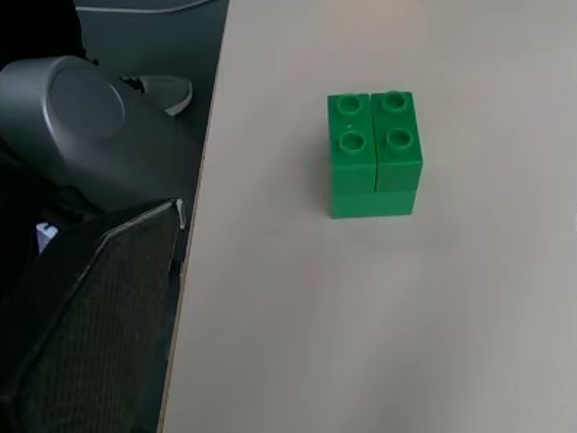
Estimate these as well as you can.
Operator: what is distance of the green cube @ <368, 154> to the camera
(in cm) Digits only.
Robot: 18.4
Operator: depth of the point at <457, 266>
(in cm) Digits only.
Robot: 20.2
Operator: Which one's further back, the point at <227, 250> or the point at <573, 2>?
Robot: point at <573, 2>
